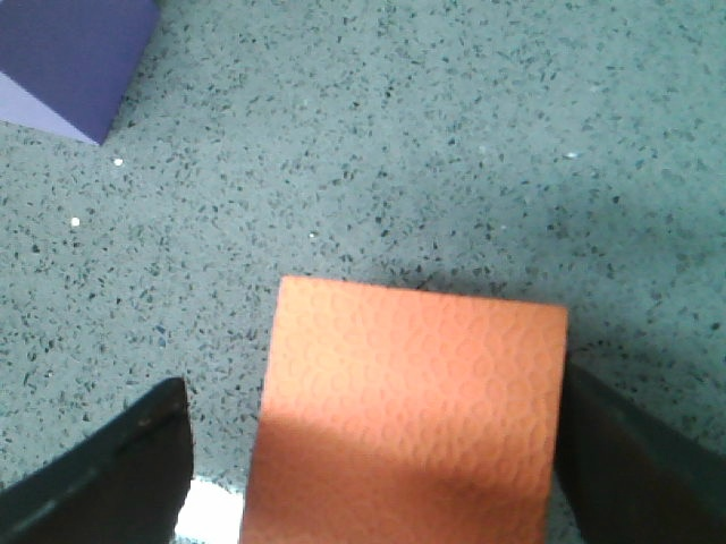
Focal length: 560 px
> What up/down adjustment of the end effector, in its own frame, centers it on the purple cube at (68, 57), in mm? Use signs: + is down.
-68
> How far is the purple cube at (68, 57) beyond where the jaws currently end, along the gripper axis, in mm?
92
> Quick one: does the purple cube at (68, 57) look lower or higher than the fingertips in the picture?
higher
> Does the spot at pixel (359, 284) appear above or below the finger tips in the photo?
above
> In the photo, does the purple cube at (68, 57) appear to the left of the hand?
yes
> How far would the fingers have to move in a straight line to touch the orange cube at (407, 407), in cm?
1.0
